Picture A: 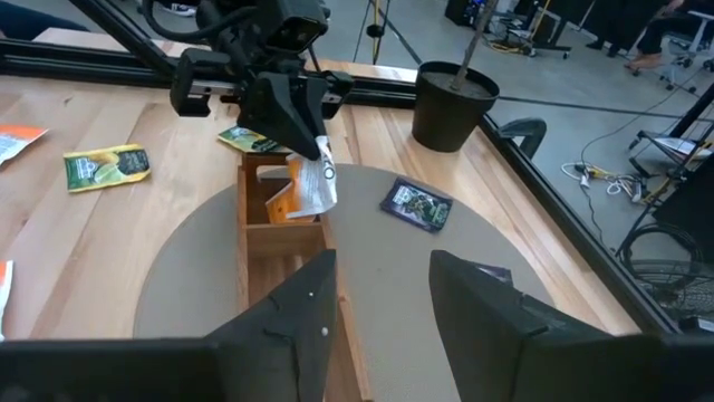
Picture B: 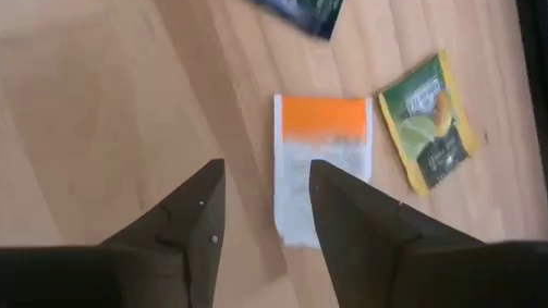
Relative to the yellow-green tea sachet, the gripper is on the left.
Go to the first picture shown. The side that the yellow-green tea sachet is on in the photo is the left.
